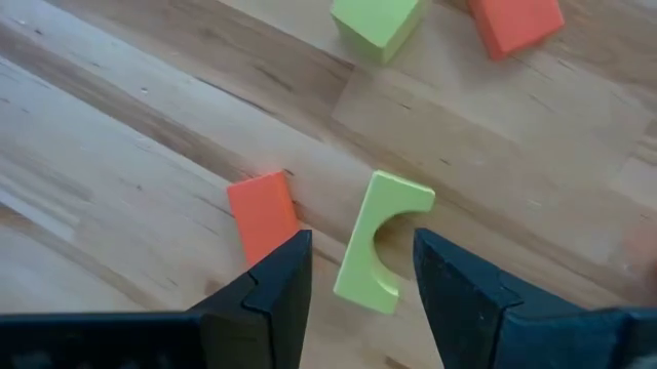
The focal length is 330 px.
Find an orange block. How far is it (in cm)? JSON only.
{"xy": [259, 196], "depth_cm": 17.4}
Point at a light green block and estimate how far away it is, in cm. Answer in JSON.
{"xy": [395, 196], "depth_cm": 15.0}
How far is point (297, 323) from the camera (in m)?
0.08
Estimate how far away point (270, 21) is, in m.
0.18
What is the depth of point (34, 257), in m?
0.22
